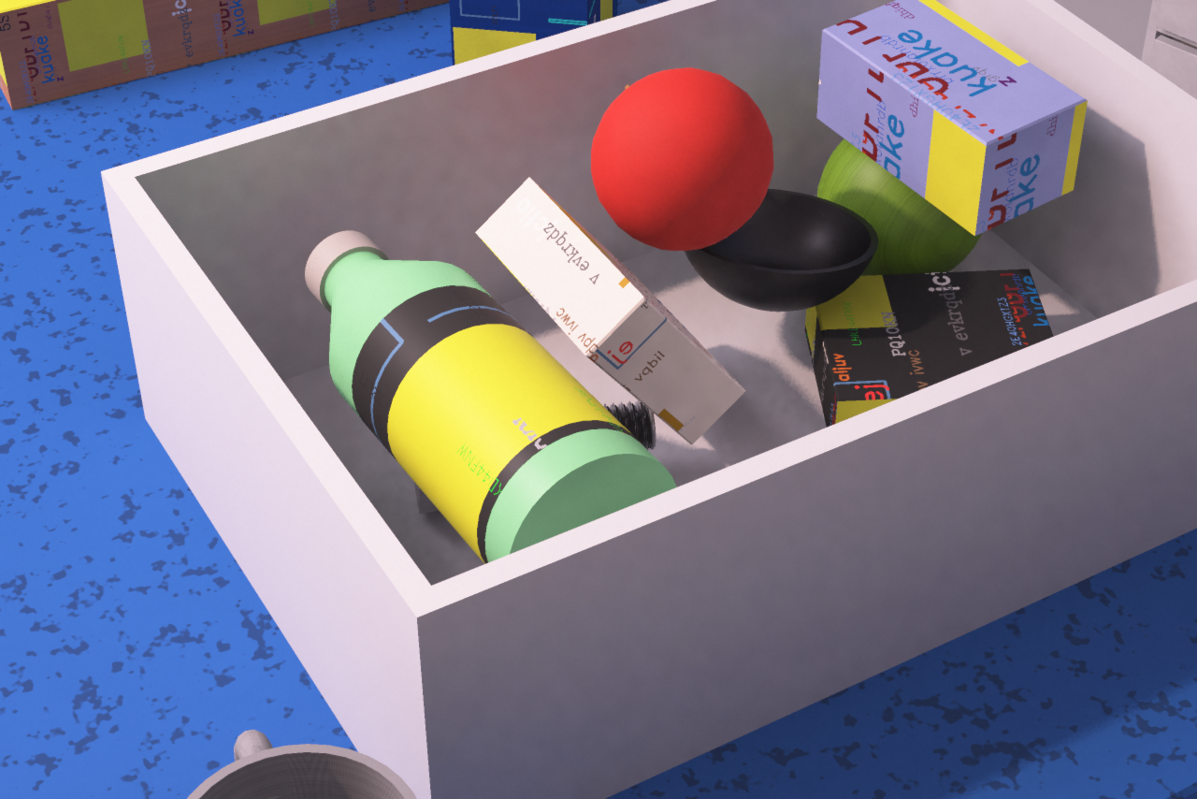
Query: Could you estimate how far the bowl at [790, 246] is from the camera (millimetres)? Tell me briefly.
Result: 903 millimetres or so.
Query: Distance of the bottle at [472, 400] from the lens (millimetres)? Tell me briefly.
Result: About 707 millimetres from the camera.
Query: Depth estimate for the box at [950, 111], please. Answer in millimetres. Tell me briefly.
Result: Roughly 832 millimetres.
